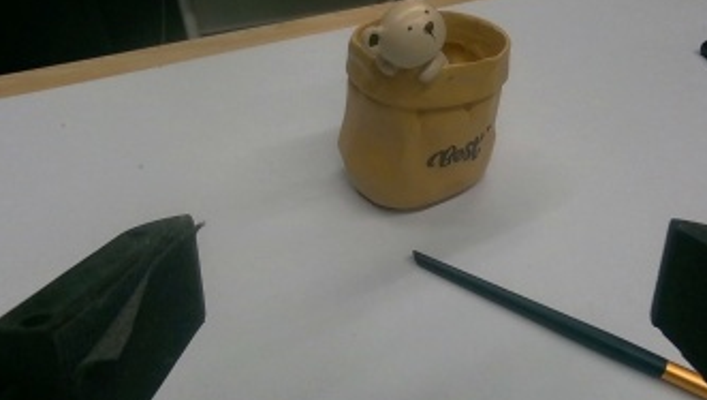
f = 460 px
Prompt: Give me the direct distance from the surface at x=404, y=3 to the surface at x=596, y=362. (in inches) Roughly is fine.
Response: 6 inches

Prompt: the camera and the surface at x=596, y=362 more than 20 inches apart? Return a boolean.
Response: false

Prompt: When you look at this picture and think about how far things are from the camera, which would you say is nearer, the surface at x=315, y=165 or the surface at x=404, y=3?
Response: the surface at x=404, y=3

Prompt: For this image, determine the depth of the surface at x=340, y=176. (in inches) Roughly is fine.
Response: 10 inches

Prompt: Looking at this photo, what's the depth of the surface at x=73, y=33, in inches? Roughly is fine.
Response: 57 inches

Prompt: Which one is more in the foreground, the surface at x=323, y=82 or the surface at x=176, y=13?
Response: the surface at x=323, y=82

